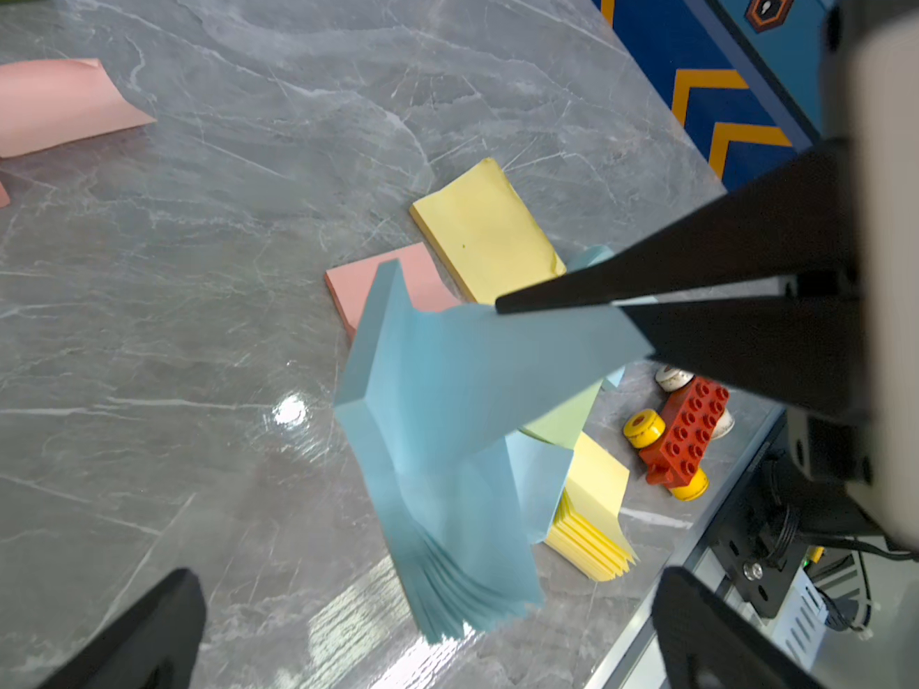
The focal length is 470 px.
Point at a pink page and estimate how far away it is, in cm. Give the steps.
Pixel: (39, 104)
Endpoints: (36, 61), (56, 144)
Size in pixels = sqrt((56 - 36)^2 + (144 - 61)^2) = 85 px
Actual size ≈ 4.8 cm
Depth = focal length * actual size / size in pixels = 470 * 4.8 / 85 = 26.5 cm
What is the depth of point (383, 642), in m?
0.241
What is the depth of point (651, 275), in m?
0.104
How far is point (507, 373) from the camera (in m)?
0.113
